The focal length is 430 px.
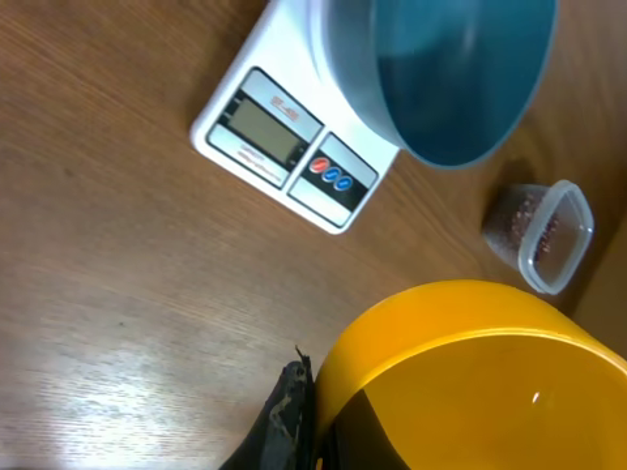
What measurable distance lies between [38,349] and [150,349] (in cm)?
6.9

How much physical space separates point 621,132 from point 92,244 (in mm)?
809

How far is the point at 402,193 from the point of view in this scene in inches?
16.08

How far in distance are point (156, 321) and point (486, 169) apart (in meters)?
0.383

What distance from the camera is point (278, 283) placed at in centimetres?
35.3

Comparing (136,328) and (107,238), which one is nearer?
(107,238)

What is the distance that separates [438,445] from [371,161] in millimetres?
259

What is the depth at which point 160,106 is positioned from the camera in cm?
25.2

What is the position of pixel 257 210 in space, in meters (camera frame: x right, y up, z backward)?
(-0.041, 0.018, -0.317)

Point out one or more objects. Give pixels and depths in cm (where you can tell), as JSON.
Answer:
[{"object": "clear tub", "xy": [540, 235]}, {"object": "scale", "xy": [289, 137], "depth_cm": 29.0}]

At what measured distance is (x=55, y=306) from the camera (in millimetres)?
256

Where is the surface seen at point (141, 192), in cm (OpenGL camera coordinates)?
(-10.5, 2.6, -26.3)

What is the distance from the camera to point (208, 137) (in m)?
0.260

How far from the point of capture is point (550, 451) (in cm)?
10.3

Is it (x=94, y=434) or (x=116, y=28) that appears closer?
(x=116, y=28)

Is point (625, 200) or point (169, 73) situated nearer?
point (169, 73)

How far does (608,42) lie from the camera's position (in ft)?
1.831

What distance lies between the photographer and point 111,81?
0.233 metres
